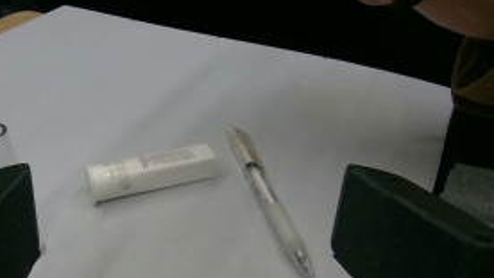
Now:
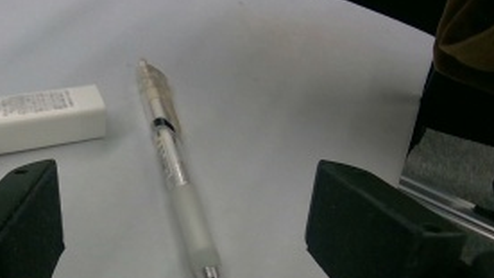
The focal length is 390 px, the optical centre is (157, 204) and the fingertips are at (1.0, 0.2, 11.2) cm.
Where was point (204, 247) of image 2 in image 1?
[293, 239]
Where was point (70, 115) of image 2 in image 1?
[193, 163]
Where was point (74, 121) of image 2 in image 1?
[196, 167]
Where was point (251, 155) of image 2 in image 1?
[317, 183]
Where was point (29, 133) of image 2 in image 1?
[169, 176]
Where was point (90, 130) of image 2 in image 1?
[205, 172]
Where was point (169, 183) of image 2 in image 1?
[262, 203]
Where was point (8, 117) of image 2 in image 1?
[156, 166]
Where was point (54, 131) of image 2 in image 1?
[184, 174]
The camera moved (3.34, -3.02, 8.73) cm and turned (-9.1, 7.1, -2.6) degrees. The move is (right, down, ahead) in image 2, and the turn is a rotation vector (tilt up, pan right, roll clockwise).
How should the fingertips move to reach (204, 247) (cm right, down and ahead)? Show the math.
Match in image 1: (293, 239)
Lens distortion: small
Without the rotation = (293, 239) rotated by (9.1, -7.1, 2.6) degrees = (240, 182)
Parallax in y = 182 - 247 = -65 px
Pixels from centre = 182 - 204 = -22 px
Depth = (focal length * move down - pixels from centre * move ahead) / parallax = (390 * (-3.02) - (-22) * 8.73) / (-65) = (-1177.8 - (-192.06)) / (-65) = -985.74 / (-65) = 15.2 cm
Right of the camera = (x - centre x) * depth / focal length = (204 - 157) * 15.2 / 390 = 1.8 cm
Down from the camera = (y - centre y) * depth / focal length = (247 - 204) * 15.2 / 390 = 1.7 cm
Offset = (right, down, depth) - fingertips = (1.8, 1.7, 15.2) - (1.0, 0.2, 11.2) = (0.8, 1.5, 4.0) cm
Would the fingertips close on that exact spot? no
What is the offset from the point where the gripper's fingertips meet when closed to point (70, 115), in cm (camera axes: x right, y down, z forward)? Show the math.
Match in image 1: (193, 163)
Lens distortion: small
Without the rotation = (193, 163) rotated by (9.1, -7.1, 2.6) degrees = (148, 100)
Parallax in x = 148 - 70 = 78 px
Pixels from centre = 148 - 157 = -9 px
Depth = (focal length * move right - pixels from centre * move ahead) / parallax = (390 * 3.34 - (-9) * 8.73) / 78 = (1302.6 - (-78.57)) / 78 = 1381.17 / 78 = 17.7 cm
Right of the camera = (x - centre x) * depth / focal length = (70 - 157) * 17.7 / 390 = -3.9 cm
Down from the camera = (y - centre y) * depth / focal length = (115 - 204) * 17.7 / 390 = -4.0 cm
Offset = (right, down, depth) - fingertips = (-3.9, -4.0, 17.7) - (1.0, 0.2, 11.2) = (-4.9, -4.2, 6.5) cm
Would the fingertips close on that exact spot? no
